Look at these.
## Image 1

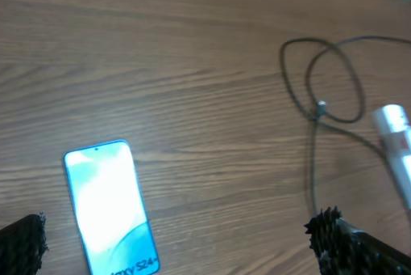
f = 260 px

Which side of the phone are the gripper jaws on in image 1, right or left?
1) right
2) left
1
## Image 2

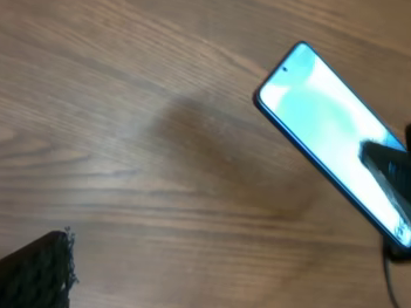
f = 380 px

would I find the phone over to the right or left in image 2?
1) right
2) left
1
